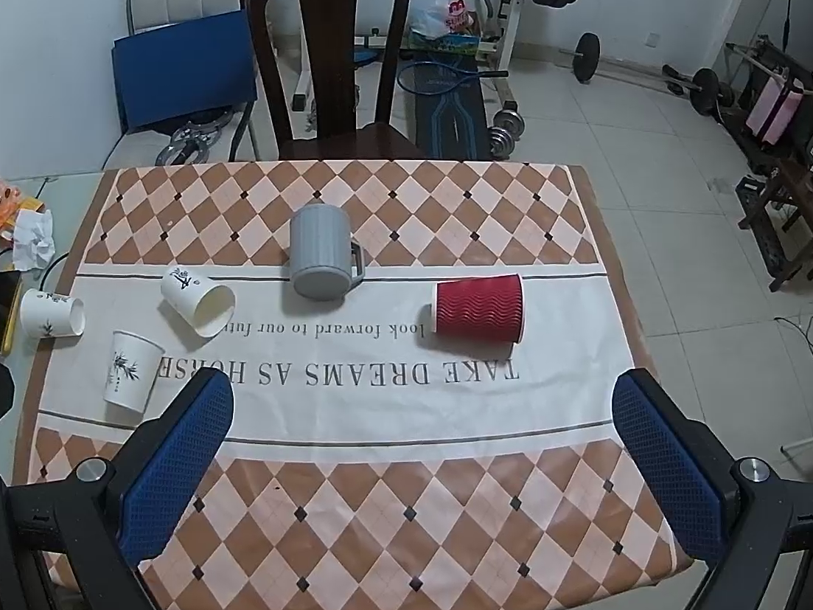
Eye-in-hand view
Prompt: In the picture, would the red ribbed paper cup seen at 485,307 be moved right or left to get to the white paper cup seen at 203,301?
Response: left

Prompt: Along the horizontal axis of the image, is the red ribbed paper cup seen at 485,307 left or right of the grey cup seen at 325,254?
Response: right

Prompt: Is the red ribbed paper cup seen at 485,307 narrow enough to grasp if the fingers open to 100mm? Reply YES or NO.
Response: YES

